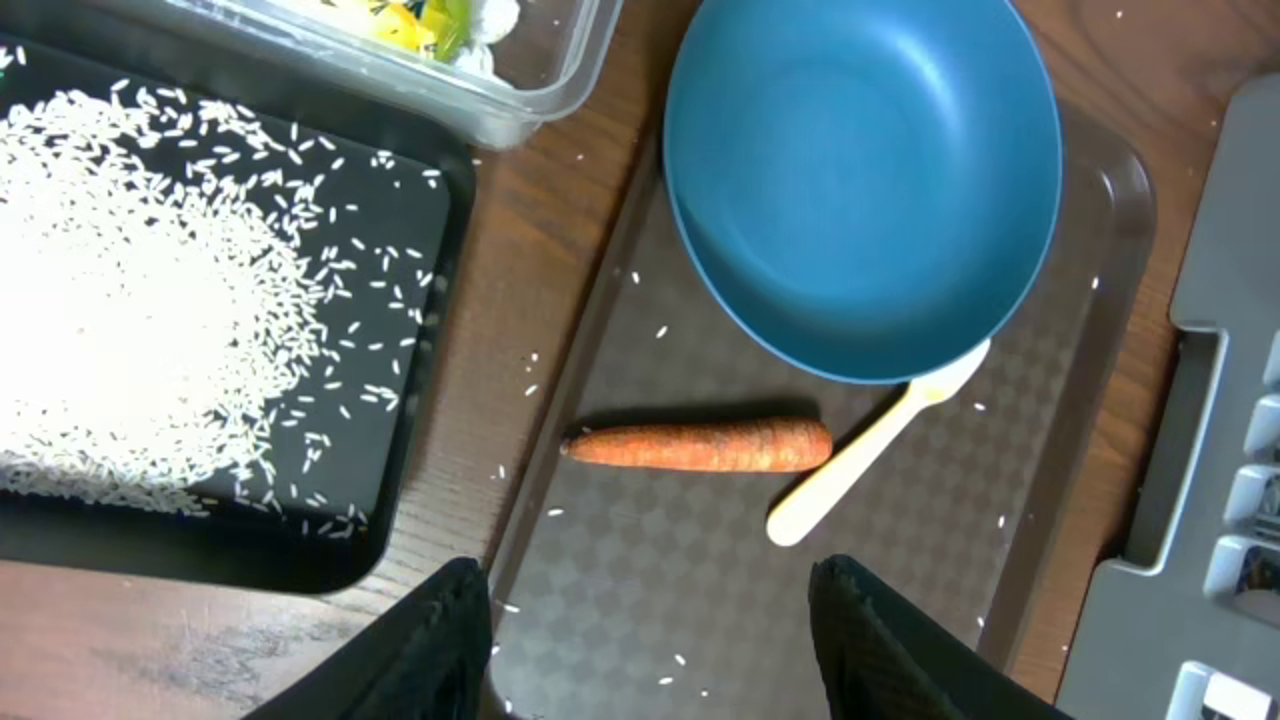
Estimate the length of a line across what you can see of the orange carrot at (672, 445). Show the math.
Real size ≈ 13.0 cm
Endpoints: (565, 445), (831, 445)
Apparent size = 831 − 565 = 266 px
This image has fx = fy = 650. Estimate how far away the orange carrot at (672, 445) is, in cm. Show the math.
Distance from the camera = focal length × real size / apparent size = 650 × 13.0 / 266 = 31.8 cm
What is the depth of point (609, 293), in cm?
30.4
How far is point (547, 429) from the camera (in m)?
0.300
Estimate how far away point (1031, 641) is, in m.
0.391
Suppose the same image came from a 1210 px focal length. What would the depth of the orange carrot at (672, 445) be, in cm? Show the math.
Distance from the camera = focal length × real size / apparent size = 1210 × 13.0 / 266 = 59.1 cm
